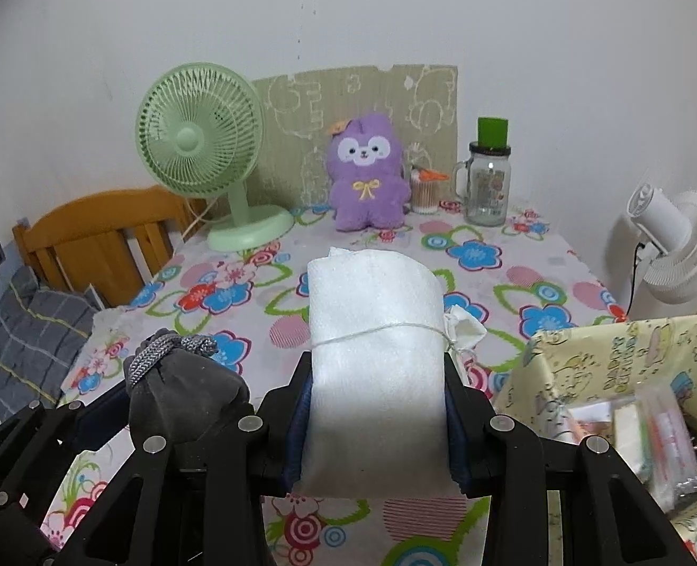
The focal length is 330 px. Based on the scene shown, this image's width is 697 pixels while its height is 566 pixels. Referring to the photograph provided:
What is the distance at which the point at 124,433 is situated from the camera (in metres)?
0.25

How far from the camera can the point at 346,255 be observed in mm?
116

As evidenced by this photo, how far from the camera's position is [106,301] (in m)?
0.84

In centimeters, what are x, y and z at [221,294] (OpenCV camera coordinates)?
(-18.0, 1.6, 43.7)

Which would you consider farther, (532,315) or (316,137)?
(316,137)

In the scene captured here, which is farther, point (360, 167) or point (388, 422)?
point (360, 167)

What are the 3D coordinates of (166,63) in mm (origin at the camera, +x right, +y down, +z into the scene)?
(-412, -474, 510)

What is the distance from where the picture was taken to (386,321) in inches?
3.99

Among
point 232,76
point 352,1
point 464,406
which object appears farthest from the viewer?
point 352,1

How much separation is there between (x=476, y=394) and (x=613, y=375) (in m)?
0.19

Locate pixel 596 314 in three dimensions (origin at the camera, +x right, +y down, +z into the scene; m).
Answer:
(0.299, 0.040, 0.310)

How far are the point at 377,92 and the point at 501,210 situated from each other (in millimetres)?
321

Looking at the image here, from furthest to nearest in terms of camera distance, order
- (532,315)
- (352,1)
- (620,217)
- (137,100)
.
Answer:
(620,217), (137,100), (352,1), (532,315)

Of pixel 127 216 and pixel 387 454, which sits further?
pixel 127 216

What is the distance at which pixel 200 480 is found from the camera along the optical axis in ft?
0.22

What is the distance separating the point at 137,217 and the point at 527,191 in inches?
36.48

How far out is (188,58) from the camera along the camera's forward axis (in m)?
0.51

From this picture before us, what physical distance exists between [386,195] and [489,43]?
381 millimetres

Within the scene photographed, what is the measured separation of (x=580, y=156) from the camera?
550 millimetres

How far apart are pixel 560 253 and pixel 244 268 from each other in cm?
49.7

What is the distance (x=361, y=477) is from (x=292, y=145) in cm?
64.2

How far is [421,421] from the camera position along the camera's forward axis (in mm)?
85

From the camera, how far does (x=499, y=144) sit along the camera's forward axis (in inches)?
17.69
